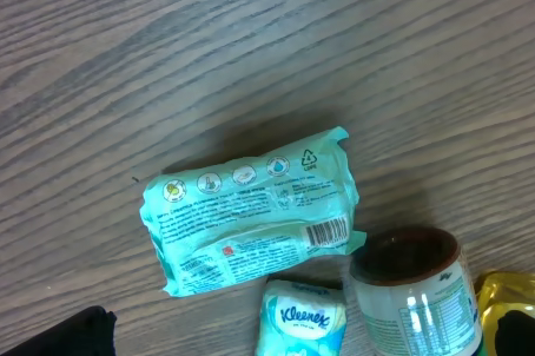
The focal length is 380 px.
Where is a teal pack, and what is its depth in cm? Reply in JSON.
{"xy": [250, 225], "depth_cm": 21.8}
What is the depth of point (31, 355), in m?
0.07
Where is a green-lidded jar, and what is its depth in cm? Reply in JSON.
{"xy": [415, 315], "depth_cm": 19.5}
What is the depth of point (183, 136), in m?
0.23
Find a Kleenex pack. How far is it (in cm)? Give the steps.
Pixel: (301, 337)
Opposite edges: (258, 336), (339, 348)
Apparent size = √((339 − 258)² + (348 − 336)²) = 82 px
Physical size ≈ 5.2 cm
Distance = focal length × physical size ÷ apparent size = 380 × 5.2 ÷ 82 = 24.1 cm
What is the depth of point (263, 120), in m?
0.23
